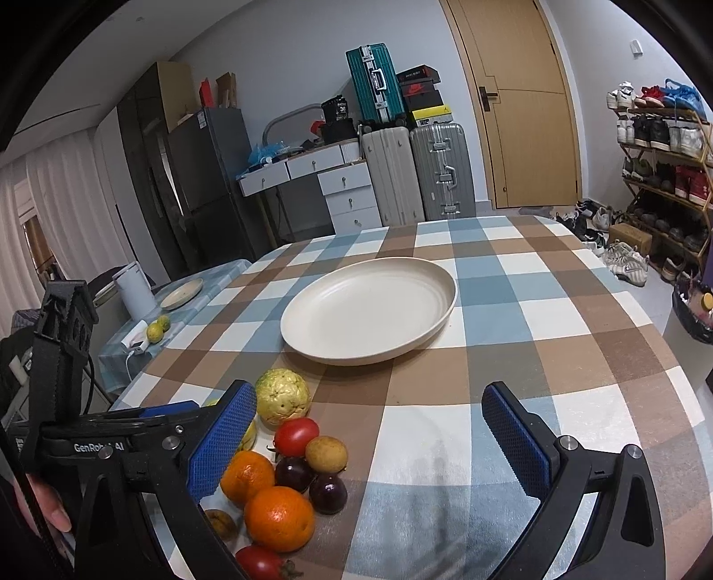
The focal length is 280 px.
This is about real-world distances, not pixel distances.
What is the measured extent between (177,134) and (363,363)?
263.0 centimetres

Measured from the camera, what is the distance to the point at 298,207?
2.41 meters

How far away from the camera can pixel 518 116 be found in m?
1.70

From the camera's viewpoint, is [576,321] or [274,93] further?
[274,93]

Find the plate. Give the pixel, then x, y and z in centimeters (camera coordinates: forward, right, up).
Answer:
(370, 308), at (33.0, 0.2, 0.0)

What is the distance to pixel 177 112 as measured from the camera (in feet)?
4.95

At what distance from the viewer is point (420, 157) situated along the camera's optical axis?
164.6 centimetres

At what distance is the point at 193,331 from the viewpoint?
16.01 inches

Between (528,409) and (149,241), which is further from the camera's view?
(149,241)

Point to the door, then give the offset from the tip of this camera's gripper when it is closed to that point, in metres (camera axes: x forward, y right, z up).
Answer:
(517,116), offset (1.573, 1.315, 1.734)

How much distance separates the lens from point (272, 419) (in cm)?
18.8

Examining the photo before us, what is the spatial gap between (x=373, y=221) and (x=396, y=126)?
758 millimetres

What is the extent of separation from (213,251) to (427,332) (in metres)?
2.61

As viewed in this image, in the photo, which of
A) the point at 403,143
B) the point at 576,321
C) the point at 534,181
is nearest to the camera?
the point at 576,321

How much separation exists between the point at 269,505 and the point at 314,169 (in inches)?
86.07

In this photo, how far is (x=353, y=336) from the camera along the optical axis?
0.29m

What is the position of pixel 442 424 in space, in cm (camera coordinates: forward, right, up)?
(18.1, 5.4, -8.4)

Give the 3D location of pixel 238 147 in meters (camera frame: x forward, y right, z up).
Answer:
(1.892, -1.138, 1.411)

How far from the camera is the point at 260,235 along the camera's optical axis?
2.27 m
